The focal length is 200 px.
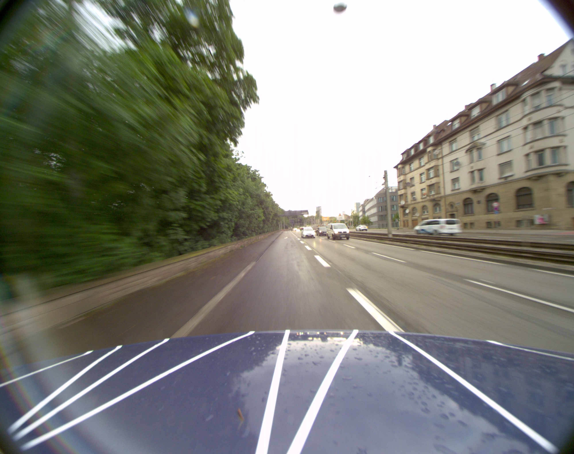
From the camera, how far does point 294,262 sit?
9563mm

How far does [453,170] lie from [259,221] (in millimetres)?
33664

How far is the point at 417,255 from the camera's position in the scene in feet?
34.9

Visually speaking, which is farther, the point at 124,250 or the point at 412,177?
the point at 412,177

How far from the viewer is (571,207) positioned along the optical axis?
21771 mm

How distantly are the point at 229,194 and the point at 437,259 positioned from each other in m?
12.2

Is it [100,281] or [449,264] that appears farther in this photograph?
[449,264]

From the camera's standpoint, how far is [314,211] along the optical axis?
242 ft

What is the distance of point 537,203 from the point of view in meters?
22.9

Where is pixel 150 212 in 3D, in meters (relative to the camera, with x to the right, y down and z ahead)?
(-4.29, -0.52, 6.27)

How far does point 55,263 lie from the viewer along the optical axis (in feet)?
11.6

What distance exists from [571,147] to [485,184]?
770 cm

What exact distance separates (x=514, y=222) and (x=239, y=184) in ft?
113

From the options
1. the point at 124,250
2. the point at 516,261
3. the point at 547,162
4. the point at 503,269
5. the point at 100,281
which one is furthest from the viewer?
the point at 547,162

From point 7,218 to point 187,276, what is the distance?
4.98 meters

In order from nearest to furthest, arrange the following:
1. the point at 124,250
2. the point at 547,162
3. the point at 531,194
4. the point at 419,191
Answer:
the point at 124,250 < the point at 547,162 < the point at 531,194 < the point at 419,191

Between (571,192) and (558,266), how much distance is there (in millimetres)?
24464

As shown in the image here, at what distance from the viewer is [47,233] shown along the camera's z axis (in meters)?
3.75

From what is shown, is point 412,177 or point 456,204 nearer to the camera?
point 456,204

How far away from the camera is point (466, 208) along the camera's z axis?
32.2m

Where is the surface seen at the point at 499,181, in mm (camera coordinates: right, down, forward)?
(28104, -6348, 26737)

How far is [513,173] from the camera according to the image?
25159mm

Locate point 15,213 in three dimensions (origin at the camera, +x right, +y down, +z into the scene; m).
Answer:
(-3.21, -0.19, 2.38)
